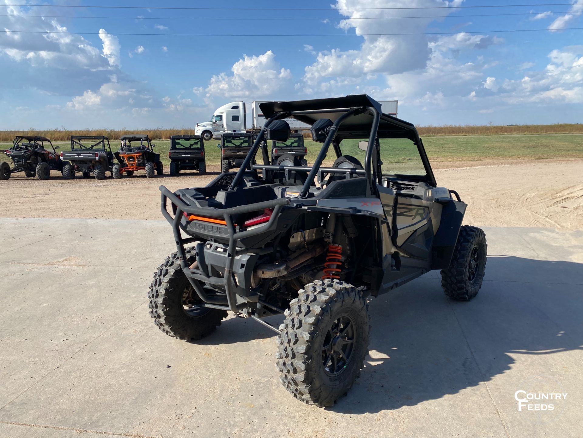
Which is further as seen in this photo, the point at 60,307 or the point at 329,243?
the point at 60,307

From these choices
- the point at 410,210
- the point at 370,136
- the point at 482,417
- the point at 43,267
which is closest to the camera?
the point at 482,417

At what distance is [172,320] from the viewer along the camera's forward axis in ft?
12.2

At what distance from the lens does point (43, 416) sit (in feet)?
9.41

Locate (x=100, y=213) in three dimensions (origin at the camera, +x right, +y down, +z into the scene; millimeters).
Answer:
(-4588, -135, 10578)

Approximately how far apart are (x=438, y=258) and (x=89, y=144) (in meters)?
20.2

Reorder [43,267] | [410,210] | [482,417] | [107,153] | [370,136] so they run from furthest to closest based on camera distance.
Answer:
[107,153]
[43,267]
[410,210]
[370,136]
[482,417]

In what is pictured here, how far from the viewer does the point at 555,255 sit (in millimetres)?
6586

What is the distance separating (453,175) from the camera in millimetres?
17891

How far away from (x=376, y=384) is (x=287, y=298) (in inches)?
37.3

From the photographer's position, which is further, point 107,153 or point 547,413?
point 107,153

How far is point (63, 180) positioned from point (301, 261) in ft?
58.5

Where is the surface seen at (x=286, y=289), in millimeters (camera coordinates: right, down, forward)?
(-41, 607, 3830)

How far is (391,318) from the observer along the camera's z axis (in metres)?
4.46

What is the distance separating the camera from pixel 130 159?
1909 cm

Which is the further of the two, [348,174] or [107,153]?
[107,153]

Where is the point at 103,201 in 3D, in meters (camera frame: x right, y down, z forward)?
(-5.36, -0.49, 12.55)

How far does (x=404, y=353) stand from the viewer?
371 centimetres

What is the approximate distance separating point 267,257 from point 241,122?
32.3m

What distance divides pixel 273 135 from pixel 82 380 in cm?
247

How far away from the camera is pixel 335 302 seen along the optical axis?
292 cm

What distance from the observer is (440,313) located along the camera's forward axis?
4598 millimetres

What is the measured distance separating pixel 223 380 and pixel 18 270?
156 inches
